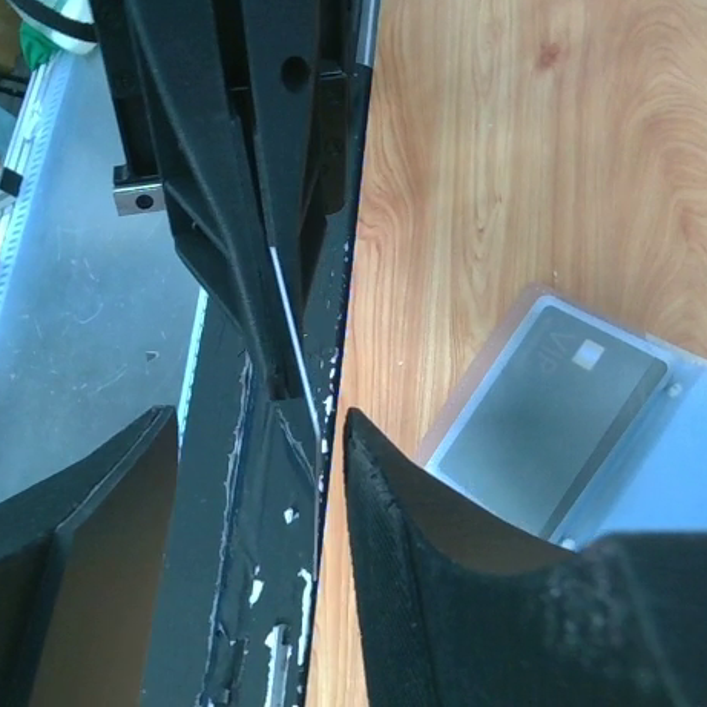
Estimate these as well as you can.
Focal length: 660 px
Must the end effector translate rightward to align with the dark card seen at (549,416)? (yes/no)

yes

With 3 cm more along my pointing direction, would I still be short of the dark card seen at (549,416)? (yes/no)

yes

